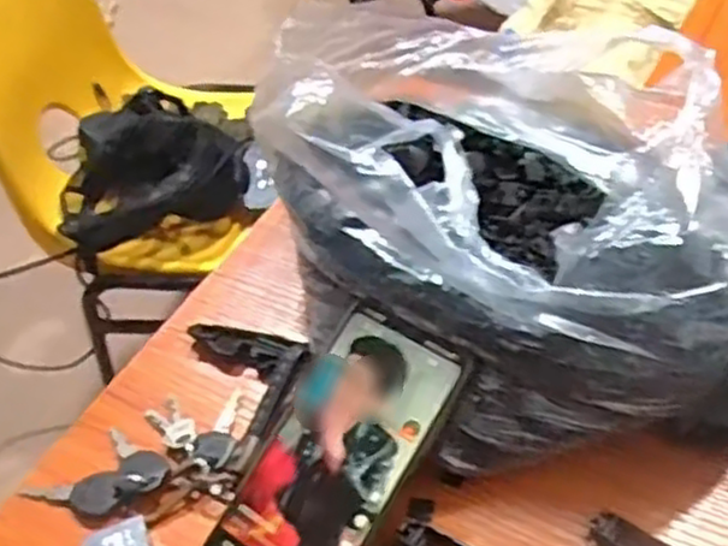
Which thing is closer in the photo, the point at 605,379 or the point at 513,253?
the point at 605,379

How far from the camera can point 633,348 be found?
1.300ft

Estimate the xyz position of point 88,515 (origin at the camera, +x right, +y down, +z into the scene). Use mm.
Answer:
(-150, 133, 484)

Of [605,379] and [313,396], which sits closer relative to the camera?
[605,379]

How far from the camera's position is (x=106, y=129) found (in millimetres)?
1100

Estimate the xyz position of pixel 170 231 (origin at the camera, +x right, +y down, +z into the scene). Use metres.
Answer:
(-0.237, -0.051, 1.079)

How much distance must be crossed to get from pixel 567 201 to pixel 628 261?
12.3cm

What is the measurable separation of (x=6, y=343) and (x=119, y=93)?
1.444 ft

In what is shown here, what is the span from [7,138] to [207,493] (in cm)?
64.0

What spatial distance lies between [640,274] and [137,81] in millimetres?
989

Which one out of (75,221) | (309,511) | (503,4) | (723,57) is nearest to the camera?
(309,511)

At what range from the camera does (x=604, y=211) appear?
16.95 inches

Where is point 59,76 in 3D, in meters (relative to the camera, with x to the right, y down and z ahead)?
(-0.380, -0.247, 1.112)

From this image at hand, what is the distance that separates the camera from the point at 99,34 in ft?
3.819

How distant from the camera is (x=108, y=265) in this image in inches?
40.42

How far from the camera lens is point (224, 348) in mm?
541

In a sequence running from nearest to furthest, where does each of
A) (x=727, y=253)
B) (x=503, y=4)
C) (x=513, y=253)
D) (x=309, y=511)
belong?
(x=727, y=253) → (x=309, y=511) → (x=513, y=253) → (x=503, y=4)

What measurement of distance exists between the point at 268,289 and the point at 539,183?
19.8 centimetres

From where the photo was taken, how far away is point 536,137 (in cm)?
52.7

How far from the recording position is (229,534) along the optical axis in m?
0.448

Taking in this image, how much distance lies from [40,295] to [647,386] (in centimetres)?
113.8

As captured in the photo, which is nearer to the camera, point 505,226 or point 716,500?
point 716,500

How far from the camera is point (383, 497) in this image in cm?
42.5
